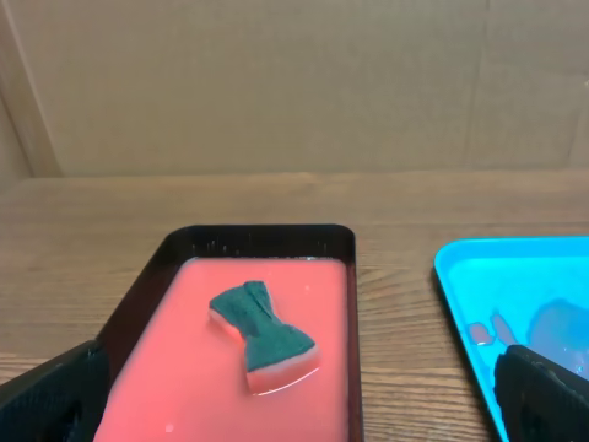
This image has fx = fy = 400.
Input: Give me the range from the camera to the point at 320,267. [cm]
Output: 39.6 cm
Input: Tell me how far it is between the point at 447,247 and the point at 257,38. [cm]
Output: 37.5 cm
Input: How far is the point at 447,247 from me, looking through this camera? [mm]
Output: 384 mm
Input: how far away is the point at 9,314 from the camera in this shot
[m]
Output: 0.380 m
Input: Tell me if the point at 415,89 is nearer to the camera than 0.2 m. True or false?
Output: false
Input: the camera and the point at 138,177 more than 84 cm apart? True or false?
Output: false
